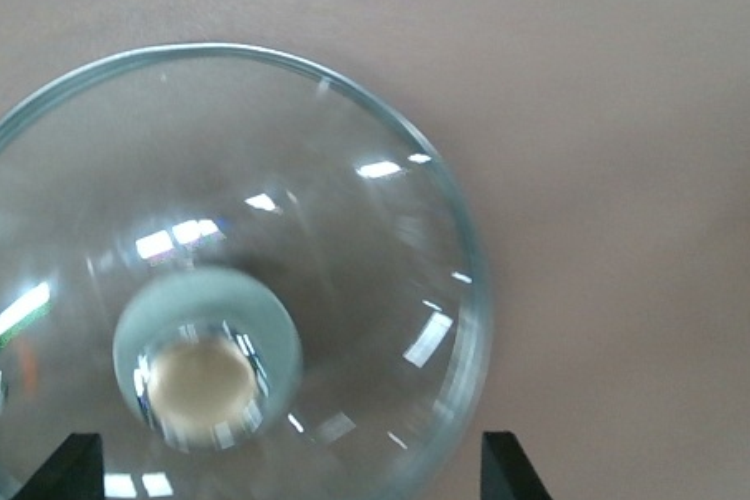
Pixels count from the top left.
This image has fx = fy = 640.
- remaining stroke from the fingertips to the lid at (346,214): 11.7 centimeters.
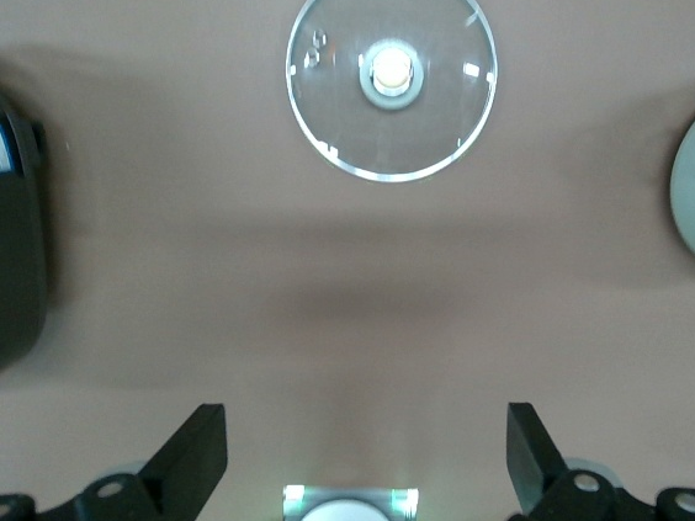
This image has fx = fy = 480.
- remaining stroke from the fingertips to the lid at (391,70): 38.5 centimeters.
